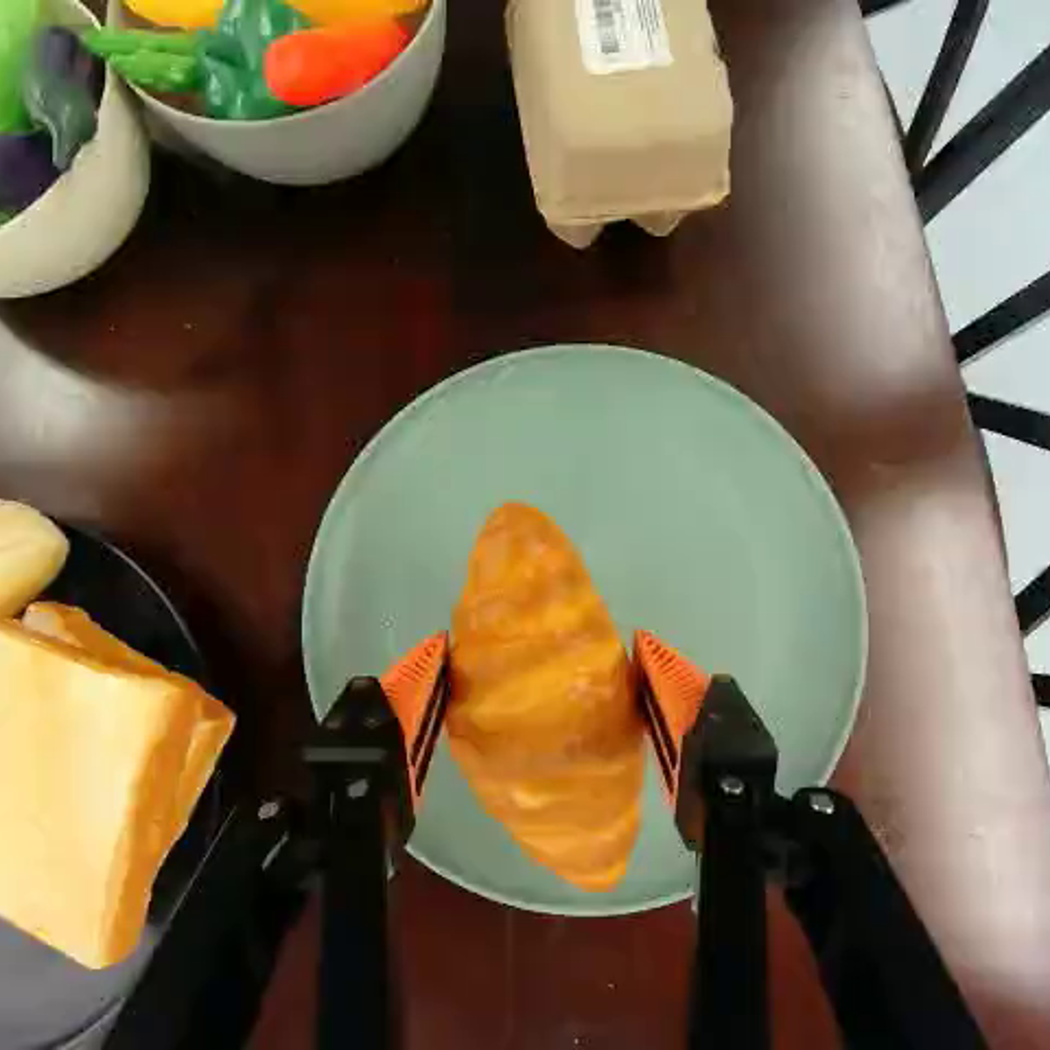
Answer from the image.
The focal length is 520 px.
[request] In the real world, how wide is the croissant at (539, 736)?
[reply] around 6.0 cm
[request] I want the one farther from the camera, the round green plate at (742, 550) or the croissant at (539, 736).
[reply] the round green plate
[request] Okay, and how long is the croissant at (539, 736)?
[reply] around 11.0 cm
[request] Find the depth of the egg carton at (624, 110).
[reply] around 22.1 cm
